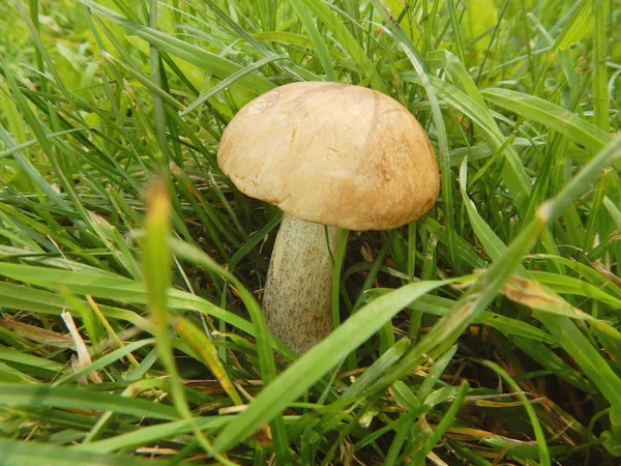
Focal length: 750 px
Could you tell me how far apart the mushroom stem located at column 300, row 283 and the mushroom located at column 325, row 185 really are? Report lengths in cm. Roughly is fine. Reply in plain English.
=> The Euclidean distance from the mushroom stem located at column 300, row 283 to the mushroom located at column 325, row 185 measures 7 cm.
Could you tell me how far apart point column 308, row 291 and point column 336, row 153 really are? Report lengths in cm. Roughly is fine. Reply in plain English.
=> The Euclidean distance from point column 308, row 291 to point column 336, row 153 measures 7 cm.
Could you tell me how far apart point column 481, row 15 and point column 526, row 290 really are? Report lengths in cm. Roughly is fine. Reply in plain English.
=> The Euclidean distance from point column 481, row 15 to point column 526, row 290 measures 21 cm.
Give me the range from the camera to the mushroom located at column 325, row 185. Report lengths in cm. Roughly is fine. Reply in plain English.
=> The camera is separated from the mushroom located at column 325, row 185 by 24 cm.
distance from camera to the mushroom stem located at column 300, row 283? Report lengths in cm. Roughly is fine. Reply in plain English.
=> The depth of the mushroom stem located at column 300, row 283 is 29 cm.
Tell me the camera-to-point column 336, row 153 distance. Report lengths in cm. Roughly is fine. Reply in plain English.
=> From the viewpoint of this photo, point column 336, row 153 is 24 cm away.
